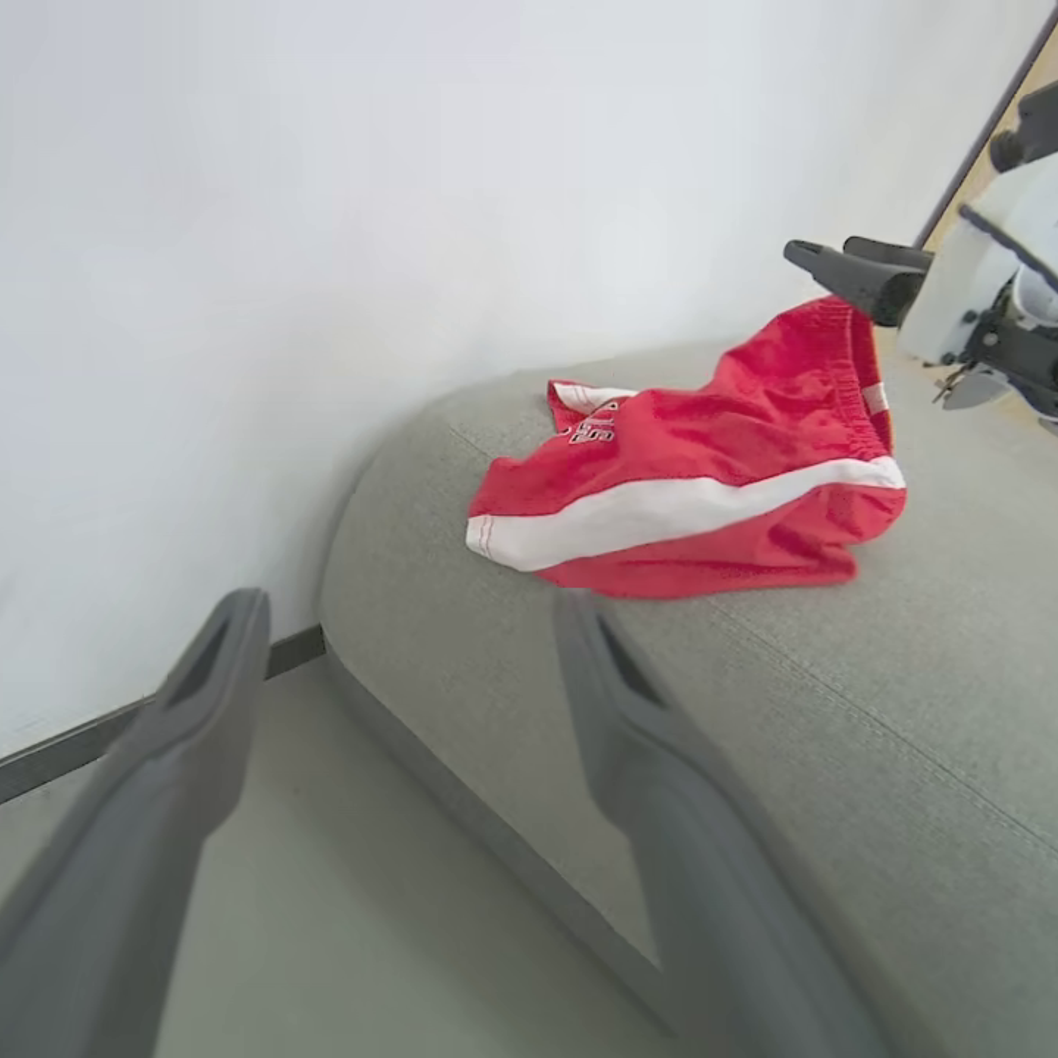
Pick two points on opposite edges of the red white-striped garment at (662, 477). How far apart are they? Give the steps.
Real size ≈ 27.0 cm
Edges: (469, 519), (890, 428)
Size in the image = √((890 - 469)² + (519 - 428)²) = 431 px
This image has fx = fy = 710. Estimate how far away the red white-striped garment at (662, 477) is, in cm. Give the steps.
Depth = focal length × real size / size in the image = 710 × 27.0 / 431 = 44.5 cm
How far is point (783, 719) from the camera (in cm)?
39.3
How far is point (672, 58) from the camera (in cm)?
56.7
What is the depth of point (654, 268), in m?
0.76
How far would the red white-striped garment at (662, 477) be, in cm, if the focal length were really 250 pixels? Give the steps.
Depth = focal length × real size / size in the image = 250 × 27.0 / 431 = 15.7 cm
